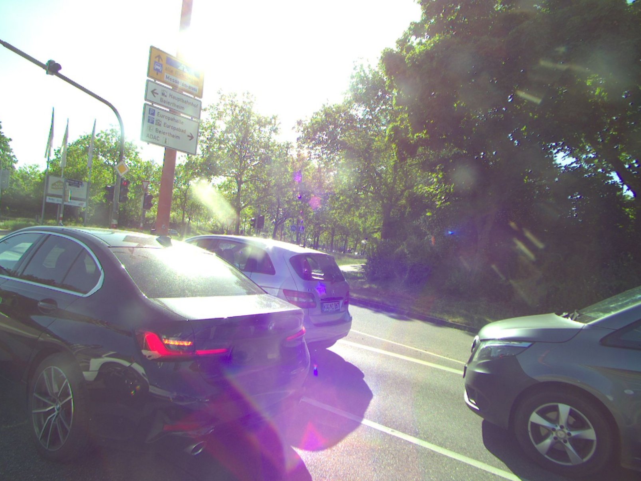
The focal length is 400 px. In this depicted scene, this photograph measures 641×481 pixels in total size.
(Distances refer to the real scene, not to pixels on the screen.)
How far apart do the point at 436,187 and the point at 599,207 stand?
5.03 meters

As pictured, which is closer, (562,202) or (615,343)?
(615,343)

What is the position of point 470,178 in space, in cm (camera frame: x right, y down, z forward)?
(448, -177, 1207)

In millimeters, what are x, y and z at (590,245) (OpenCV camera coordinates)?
(10386, 210, 15721)

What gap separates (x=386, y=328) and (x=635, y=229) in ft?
34.2

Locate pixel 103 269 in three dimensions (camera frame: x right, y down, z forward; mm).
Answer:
(-1498, 194, 2667)

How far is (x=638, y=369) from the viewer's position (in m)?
3.14

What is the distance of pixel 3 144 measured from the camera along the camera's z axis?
5439cm

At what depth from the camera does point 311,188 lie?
106ft

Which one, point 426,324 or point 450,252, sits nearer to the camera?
point 426,324

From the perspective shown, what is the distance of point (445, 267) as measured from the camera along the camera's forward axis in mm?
15778

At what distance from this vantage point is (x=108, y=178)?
135 feet

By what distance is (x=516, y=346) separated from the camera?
141 inches

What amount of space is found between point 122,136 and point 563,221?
3925 centimetres

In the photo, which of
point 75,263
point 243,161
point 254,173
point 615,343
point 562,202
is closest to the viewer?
point 75,263

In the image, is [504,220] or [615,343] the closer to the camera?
[615,343]

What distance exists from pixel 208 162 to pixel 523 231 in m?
26.0

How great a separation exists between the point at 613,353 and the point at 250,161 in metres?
31.8

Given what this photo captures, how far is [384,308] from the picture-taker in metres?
12.8

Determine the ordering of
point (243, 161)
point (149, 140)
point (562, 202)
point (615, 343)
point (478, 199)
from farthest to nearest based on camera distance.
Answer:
1. point (243, 161)
2. point (562, 202)
3. point (478, 199)
4. point (149, 140)
5. point (615, 343)

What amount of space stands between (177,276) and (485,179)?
1114cm

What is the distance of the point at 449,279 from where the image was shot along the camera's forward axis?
1475 cm

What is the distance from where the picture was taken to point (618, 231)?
1398cm
